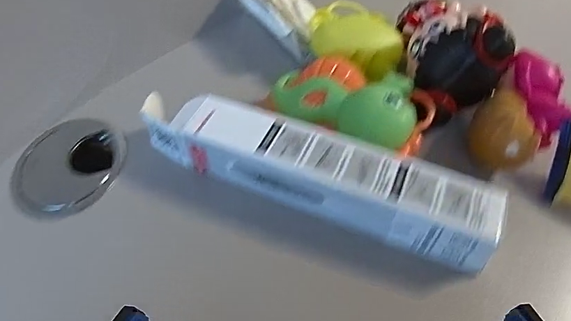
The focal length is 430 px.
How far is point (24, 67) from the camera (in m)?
0.172
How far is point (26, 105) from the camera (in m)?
0.185
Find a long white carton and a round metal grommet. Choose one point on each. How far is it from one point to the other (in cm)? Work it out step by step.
Long white carton: at (440, 214), depth ≈ 15.8 cm
Round metal grommet: at (69, 167), depth ≈ 18.4 cm
Offset across the image ≈ 17.1 cm
Depth offset = 18.4 - 15.8 = 2.6 cm
Straight-line distance = √(offset across the image² + depth offset²) = √(17.1² + 2.6²) = 17.3 cm
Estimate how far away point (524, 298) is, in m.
0.169
